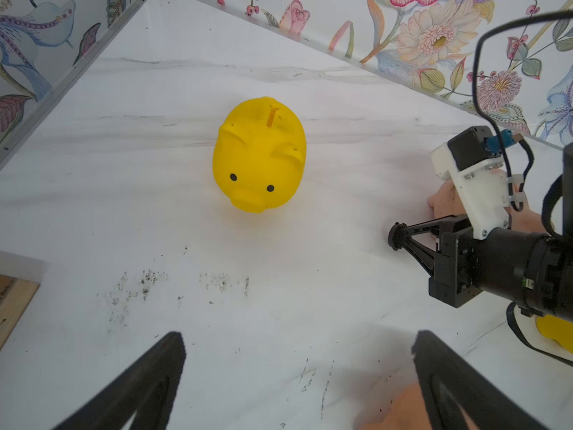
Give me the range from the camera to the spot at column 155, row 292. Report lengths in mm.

I'd say 249 mm.

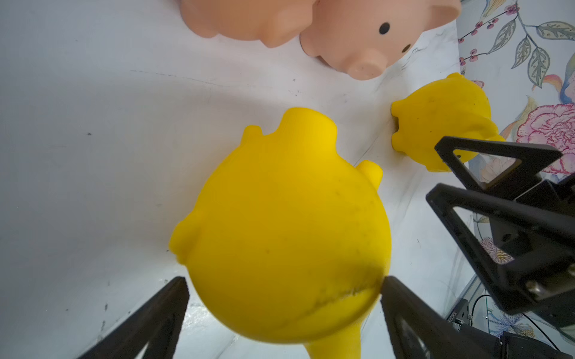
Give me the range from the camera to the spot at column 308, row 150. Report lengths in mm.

I'd say 83 mm.

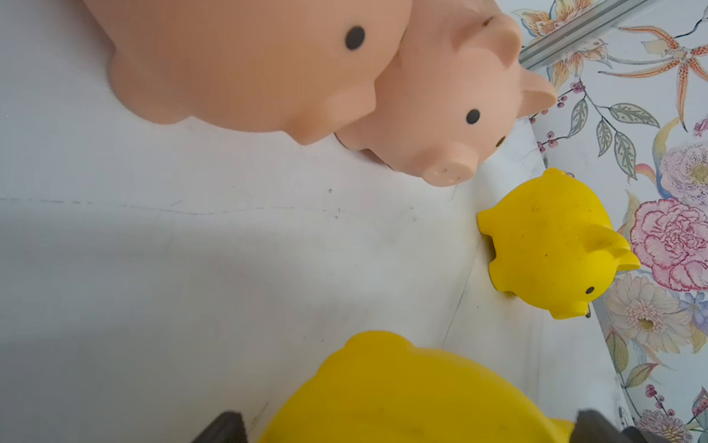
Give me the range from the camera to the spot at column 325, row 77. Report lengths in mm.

I'd say 120 mm.

